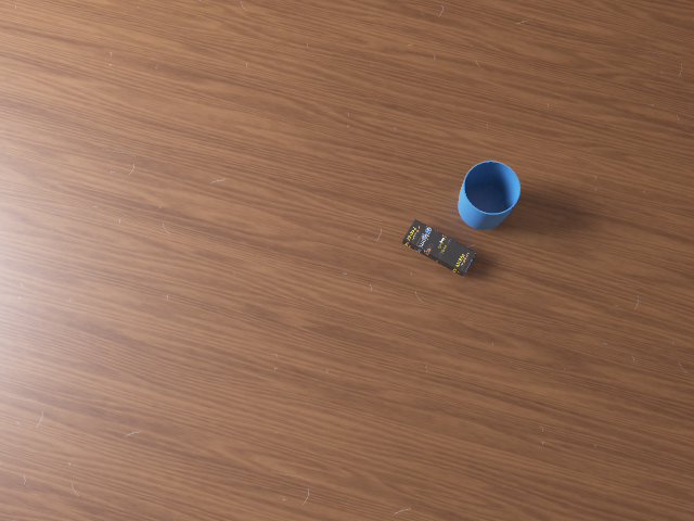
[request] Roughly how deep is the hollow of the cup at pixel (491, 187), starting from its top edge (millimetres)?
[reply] 59
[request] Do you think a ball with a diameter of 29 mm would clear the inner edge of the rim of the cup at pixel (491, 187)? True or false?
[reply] True.
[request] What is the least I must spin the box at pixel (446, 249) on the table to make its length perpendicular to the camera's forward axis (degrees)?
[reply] 30
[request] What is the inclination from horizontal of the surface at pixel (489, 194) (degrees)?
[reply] 0
